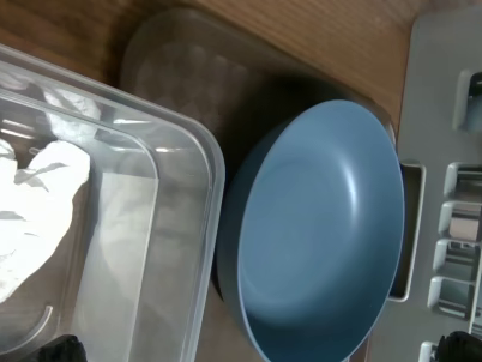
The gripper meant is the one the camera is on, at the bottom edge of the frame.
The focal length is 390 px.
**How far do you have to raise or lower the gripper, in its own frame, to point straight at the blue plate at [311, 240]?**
down: 3.7 inches

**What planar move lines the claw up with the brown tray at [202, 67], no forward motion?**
left: 1.4 inches / up: 1.9 inches

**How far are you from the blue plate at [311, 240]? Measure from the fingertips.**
around 9.8 inches

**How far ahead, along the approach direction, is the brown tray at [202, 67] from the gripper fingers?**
around 7.4 inches

